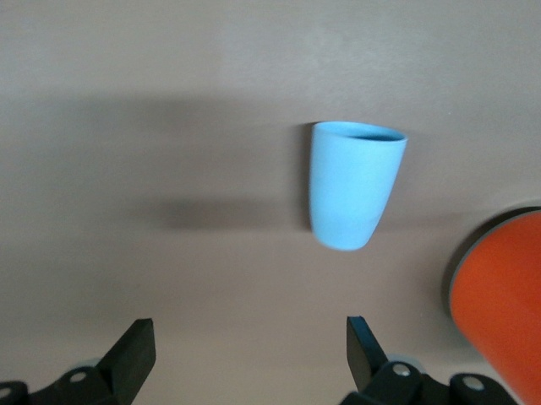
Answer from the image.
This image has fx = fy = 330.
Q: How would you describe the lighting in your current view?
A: The lighting is fairly dim and soft, with blurry shadows falling to the left of the cup.
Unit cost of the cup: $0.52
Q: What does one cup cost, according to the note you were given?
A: One cup costs $0.52.
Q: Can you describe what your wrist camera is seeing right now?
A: I see a light-blue cup on a plain, pale surface, with part of an orange rounded object at the right edge of the view. The black fingers of my gripper show along the bottom, and soft shadows stretch to the left of the cup.
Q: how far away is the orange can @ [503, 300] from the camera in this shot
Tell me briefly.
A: Roughly 11.3 inches from the viewpoint.
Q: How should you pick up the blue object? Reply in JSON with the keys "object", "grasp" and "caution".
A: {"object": "light-blue cup", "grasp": "close the fingers around the sides, near the middle of the body", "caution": "grip gently, since the tapered sides could slip, and avoid bumping the orange object nearby"}
